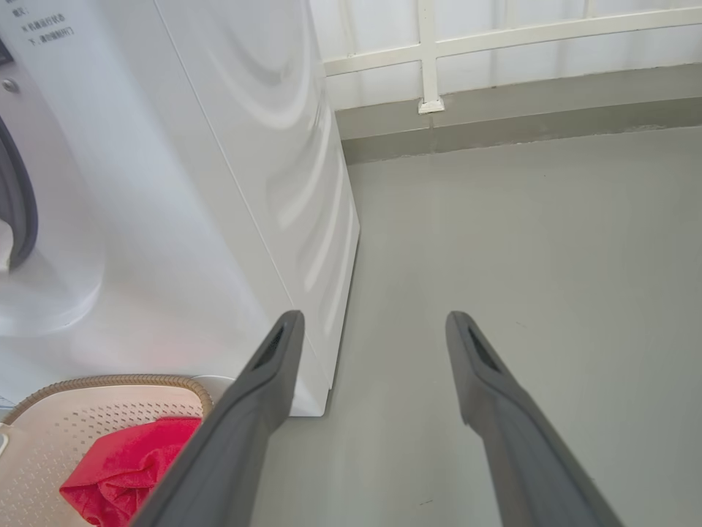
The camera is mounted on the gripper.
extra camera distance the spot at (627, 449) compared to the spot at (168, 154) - 14 centimetres
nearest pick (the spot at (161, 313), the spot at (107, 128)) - The spot at (107, 128)
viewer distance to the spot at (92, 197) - 24 centimetres
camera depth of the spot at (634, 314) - 46 centimetres
